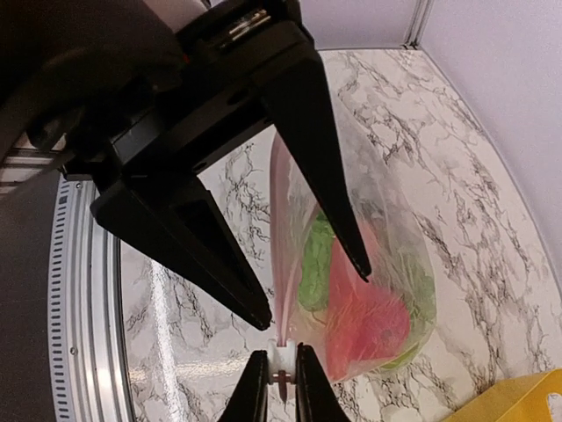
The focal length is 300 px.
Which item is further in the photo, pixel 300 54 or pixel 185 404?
pixel 185 404

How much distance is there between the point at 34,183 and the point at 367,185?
61.3cm

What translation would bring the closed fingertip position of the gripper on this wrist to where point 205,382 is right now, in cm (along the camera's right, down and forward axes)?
(-8.6, 16.3, 23.4)

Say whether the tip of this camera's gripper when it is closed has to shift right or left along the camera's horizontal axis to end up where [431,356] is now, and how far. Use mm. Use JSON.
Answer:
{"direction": "right", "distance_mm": 211}

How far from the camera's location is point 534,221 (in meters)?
0.43

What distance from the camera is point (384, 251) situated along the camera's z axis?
1.333 ft

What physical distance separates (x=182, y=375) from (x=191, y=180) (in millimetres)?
305

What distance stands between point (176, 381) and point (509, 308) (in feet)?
1.63

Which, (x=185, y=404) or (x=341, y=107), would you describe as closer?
(x=185, y=404)

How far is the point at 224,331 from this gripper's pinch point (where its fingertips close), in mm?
291

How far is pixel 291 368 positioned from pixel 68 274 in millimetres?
442

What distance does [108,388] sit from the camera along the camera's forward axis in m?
0.32

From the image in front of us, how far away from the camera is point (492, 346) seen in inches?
13.14

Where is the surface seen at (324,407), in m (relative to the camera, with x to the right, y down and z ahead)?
(0.012, 0.047, 0.061)

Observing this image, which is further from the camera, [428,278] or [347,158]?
[347,158]

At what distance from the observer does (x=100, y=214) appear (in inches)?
3.55

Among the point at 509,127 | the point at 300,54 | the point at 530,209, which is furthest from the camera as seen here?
the point at 509,127

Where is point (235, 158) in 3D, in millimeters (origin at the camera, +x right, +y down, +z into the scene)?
(-61, -80, 479)

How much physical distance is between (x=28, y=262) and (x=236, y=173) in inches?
15.45

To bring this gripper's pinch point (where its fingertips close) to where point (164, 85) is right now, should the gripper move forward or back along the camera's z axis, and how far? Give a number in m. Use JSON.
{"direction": "back", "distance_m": 0.017}

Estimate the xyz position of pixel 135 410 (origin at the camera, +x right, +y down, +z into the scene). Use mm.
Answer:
(-179, 260, 305)

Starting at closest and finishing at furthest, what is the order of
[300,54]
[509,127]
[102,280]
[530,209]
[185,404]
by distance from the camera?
1. [300,54]
2. [185,404]
3. [102,280]
4. [530,209]
5. [509,127]

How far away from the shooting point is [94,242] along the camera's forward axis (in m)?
0.41

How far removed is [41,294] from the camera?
369 millimetres

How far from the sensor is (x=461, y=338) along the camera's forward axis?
0.34m

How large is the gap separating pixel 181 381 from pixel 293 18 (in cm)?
38.9

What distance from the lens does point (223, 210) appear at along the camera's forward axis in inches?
17.15
